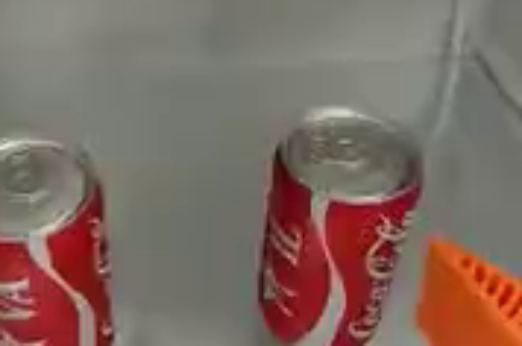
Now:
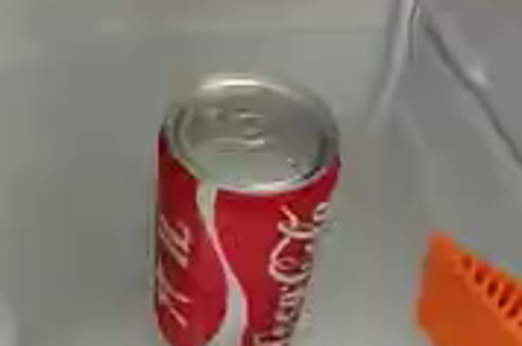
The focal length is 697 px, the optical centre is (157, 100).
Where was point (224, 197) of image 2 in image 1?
[334, 206]
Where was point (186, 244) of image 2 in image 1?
[297, 246]
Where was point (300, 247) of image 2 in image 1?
[390, 248]
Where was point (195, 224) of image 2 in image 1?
[306, 229]
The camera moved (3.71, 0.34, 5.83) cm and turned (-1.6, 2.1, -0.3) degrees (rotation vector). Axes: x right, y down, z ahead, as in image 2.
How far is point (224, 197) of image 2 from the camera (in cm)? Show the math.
In image 1: (334, 206)
Lens distortion: small
Corrected for the turn = (334, 206) rotated by (1.6, -2.1, 0.3) degrees = (306, 186)
Disparity in x = 306 - 224 = 82 px
Pixels from centre = 306 - 157 = 149 px
Depth = (focal length × move right - pixels from centre × move ahead) / disparity = (697 × 3.71 - 149 × 5.83) / 82 = (2585.87 - 868.67) / 82 = 1717.2 / 82 = 20.9 cm
